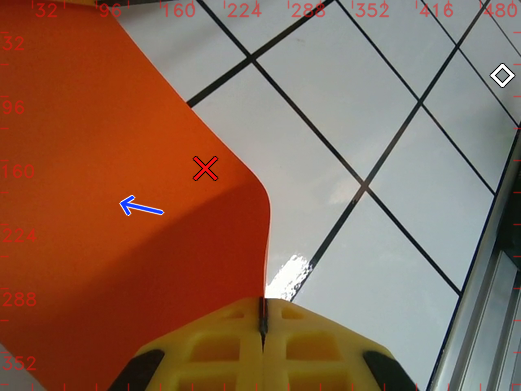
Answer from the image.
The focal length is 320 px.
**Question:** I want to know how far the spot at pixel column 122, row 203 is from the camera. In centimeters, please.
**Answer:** 13.0 cm

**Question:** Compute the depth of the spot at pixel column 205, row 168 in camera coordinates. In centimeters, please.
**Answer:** 15.2 cm

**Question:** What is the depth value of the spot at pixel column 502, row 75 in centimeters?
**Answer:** 32.0 cm

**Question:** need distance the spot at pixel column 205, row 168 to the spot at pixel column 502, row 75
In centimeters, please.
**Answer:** 33.6 cm

